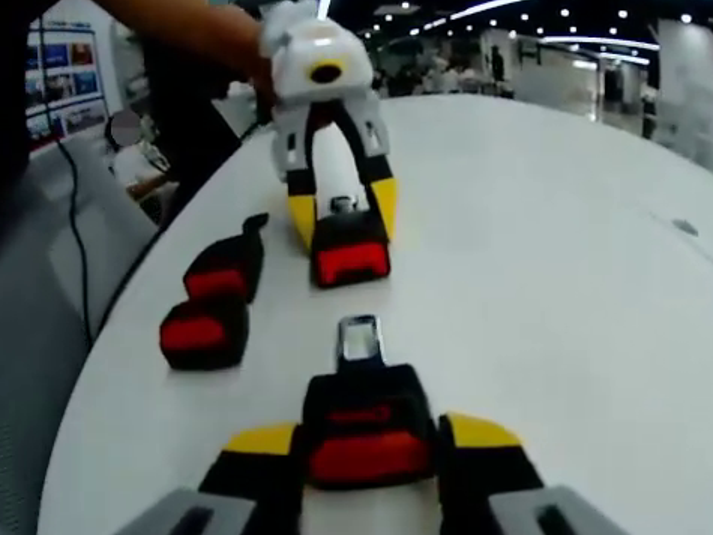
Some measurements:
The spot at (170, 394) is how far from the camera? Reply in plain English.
The scene depth at the spot at (170, 394) is 15.2 centimeters.

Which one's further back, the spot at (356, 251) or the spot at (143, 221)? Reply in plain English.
Checking the spot at (356, 251) against the spot at (143, 221), the farther from the camera turns out to be the spot at (143, 221).

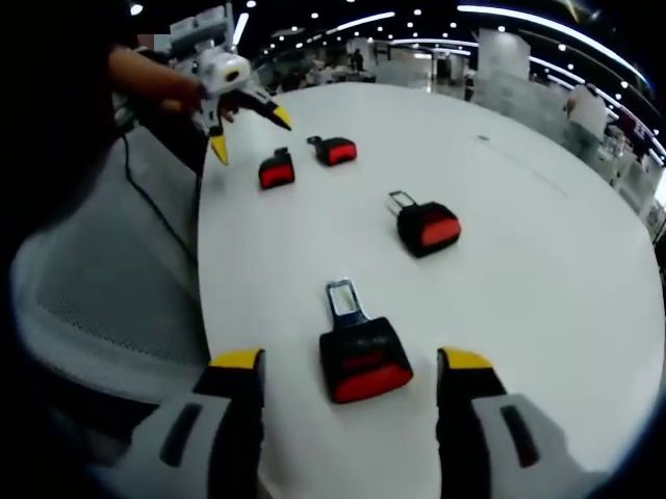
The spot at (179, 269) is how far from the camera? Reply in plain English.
The scene depth at the spot at (179, 269) is 21.2 centimeters.

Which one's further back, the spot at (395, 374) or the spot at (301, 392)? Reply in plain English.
Checking the spot at (395, 374) against the spot at (301, 392), the farther from the camera turns out to be the spot at (301, 392).

